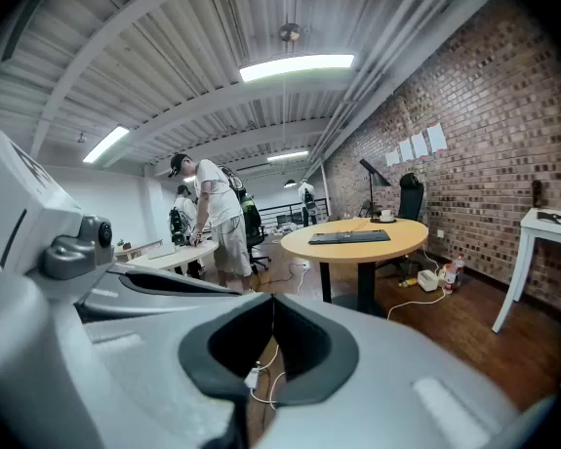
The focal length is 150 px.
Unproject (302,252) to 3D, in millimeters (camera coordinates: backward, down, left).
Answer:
(-749, 143, -116)

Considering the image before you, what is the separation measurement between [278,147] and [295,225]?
2.843m

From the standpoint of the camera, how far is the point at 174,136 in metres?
2.555

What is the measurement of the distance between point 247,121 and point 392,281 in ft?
12.707

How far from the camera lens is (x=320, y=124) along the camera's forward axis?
10.634 ft

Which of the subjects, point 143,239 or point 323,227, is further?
point 143,239

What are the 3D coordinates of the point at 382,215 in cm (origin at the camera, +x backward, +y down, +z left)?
(-104.0, -6.8, -81.0)

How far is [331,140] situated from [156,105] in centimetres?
447.2

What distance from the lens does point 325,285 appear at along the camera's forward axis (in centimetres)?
122.0

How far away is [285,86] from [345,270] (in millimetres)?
2716

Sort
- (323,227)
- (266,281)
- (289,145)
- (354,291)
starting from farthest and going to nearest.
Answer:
(289,145)
(266,281)
(354,291)
(323,227)

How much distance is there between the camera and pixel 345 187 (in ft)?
13.223

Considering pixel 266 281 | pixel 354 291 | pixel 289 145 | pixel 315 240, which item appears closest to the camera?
pixel 315 240

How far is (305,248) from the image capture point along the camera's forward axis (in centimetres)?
81.1

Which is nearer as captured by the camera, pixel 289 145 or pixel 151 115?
pixel 151 115

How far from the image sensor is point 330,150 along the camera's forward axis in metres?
4.528

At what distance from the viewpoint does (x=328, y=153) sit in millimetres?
4753

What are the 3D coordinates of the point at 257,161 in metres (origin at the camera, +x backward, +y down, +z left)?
(-5.014, -2.275, 0.835)

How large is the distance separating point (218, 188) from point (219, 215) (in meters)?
0.268

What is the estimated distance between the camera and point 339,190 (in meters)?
4.562

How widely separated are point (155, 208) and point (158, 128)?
260.5cm

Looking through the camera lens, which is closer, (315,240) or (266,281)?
(315,240)

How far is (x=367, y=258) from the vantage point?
54.6 centimetres
